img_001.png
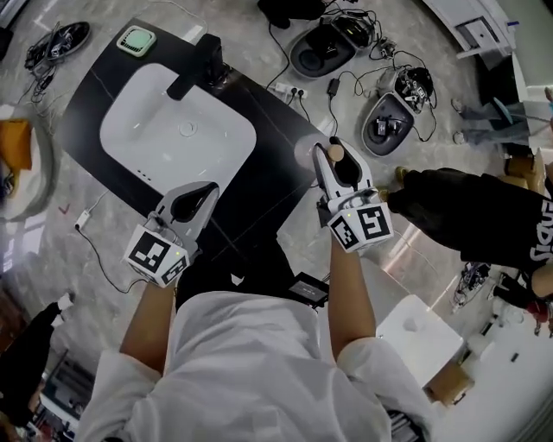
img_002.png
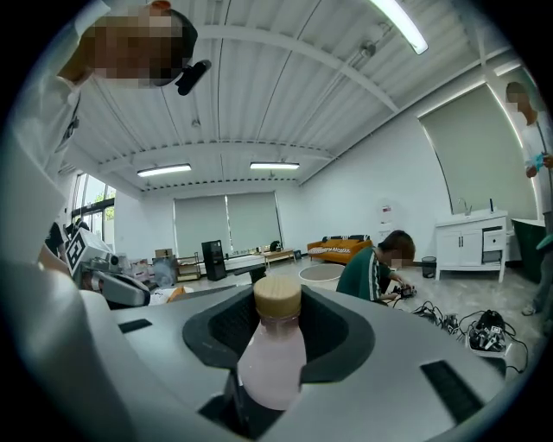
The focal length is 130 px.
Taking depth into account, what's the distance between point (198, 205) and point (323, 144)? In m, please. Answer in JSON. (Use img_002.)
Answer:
{"answer_m": 4.10}
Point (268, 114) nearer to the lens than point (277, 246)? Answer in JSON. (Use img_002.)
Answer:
{"answer": true}
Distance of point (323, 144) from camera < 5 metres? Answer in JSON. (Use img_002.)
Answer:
{"answer": true}
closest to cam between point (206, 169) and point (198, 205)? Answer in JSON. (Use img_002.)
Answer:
{"answer": "point (206, 169)"}
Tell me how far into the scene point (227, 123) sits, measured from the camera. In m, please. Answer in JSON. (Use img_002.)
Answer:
{"answer_m": 1.81}
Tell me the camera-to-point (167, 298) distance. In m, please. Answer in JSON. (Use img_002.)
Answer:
{"answer_m": 1.34}
